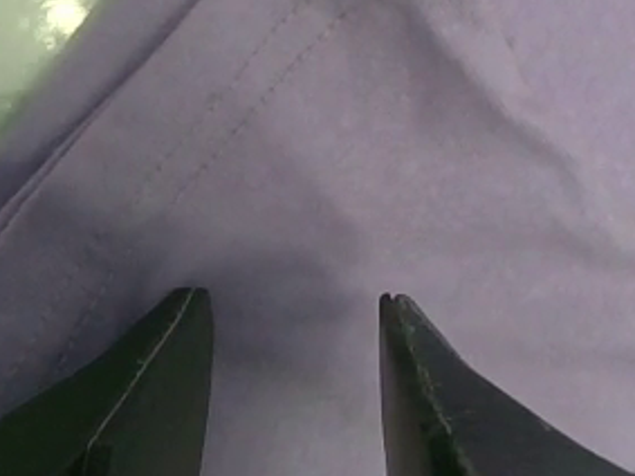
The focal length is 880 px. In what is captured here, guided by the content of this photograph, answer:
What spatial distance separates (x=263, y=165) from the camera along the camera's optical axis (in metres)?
0.153

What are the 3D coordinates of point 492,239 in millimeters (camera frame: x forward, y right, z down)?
(175, 35, 0)

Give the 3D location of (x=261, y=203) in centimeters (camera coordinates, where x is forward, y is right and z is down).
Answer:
(15.4, -1.0, -0.6)

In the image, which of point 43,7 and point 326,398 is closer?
point 43,7

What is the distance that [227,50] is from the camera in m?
0.146

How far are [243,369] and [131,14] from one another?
6.8 cm

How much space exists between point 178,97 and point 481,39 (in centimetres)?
6.1

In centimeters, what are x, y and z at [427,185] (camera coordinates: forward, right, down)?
(16.6, 2.1, -1.0)

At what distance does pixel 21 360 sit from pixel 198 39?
0.060m

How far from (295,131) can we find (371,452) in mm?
70

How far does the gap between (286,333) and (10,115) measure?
6.4 cm

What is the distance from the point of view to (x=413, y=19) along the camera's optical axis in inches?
6.20

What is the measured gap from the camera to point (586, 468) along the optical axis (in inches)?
3.15

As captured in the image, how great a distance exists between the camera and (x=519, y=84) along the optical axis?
0.175 meters

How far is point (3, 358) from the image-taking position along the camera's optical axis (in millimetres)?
143

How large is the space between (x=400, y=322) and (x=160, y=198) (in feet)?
0.152

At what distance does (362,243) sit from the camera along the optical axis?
6.51 inches

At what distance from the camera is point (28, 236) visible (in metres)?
0.140

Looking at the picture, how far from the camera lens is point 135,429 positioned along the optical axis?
0.093 metres

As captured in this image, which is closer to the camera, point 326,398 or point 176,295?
point 176,295
